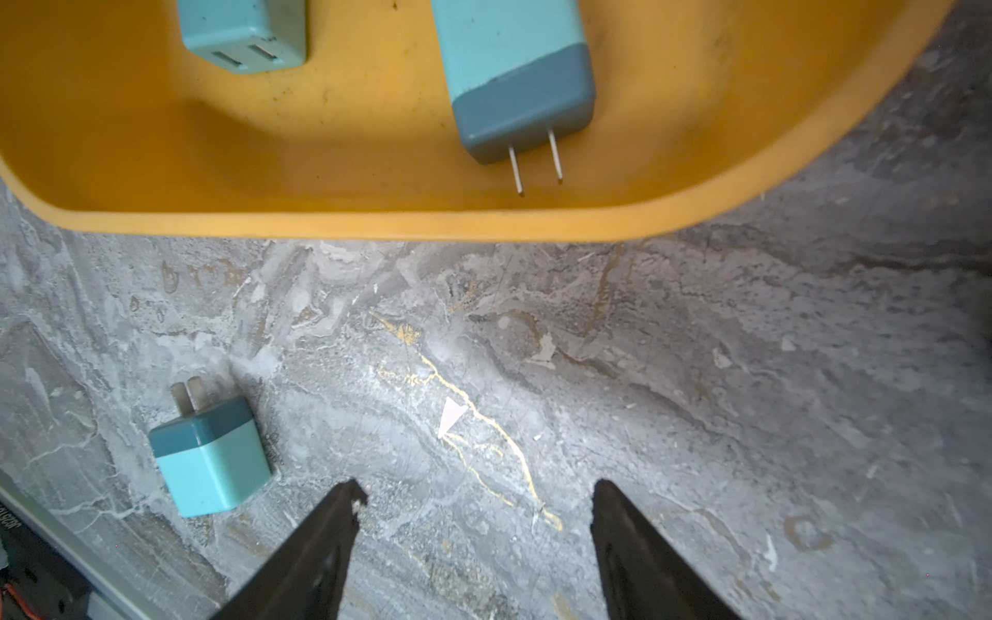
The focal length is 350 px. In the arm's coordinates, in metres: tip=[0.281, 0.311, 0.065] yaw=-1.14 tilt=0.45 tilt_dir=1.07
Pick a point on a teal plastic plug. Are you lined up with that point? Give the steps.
Teal plastic plug: pixel (246, 35)
Spot straight below the gripper: (516, 425)
Offset right in the image: about -0.095 m
Offset up in the image: about 0.138 m
Image right, in the arm's axes = (cos(yaw), sin(yaw)) = (cos(-1.14), sin(-1.14)) = (0.418, -0.909)
Image up, in the arm's axes = (-sin(yaw), cos(yaw)) = (0.909, 0.418)
Move = offset right * image right + offset up * image up = -0.095 * (0.418, -0.909) + 0.138 * (0.909, 0.418) = (0.086, 0.144) m
Goal = tip + move = (0.281, 0.311) + (0.086, 0.144) = (0.367, 0.455) m
Distance to move = sqrt(0.086^2 + 0.144^2) = 0.168 m
Lined up (within 0.02 m)? 0.168 >= 0.02, so no
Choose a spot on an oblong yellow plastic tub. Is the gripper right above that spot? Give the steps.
Oblong yellow plastic tub: pixel (146, 143)
Spot straight below the gripper: (516, 425)
Offset right in the image: about -0.149 m
Offset up in the image: about 0.107 m
Image right, in the arm's axes = (cos(yaw), sin(yaw)) = (cos(-1.14), sin(-1.14)) = (0.418, -0.909)
Image up, in the arm's axes = (-sin(yaw), cos(yaw)) = (0.909, 0.418)
Move = offset right * image right + offset up * image up = -0.149 * (0.418, -0.909) + 0.107 * (0.909, 0.418) = (0.035, 0.180) m
Goal = tip + move = (0.281, 0.311) + (0.035, 0.180) = (0.316, 0.491) m
Distance to move = sqrt(0.035^2 + 0.180^2) = 0.183 m
Lined up (within 0.02 m)? 0.183 >= 0.02, so no
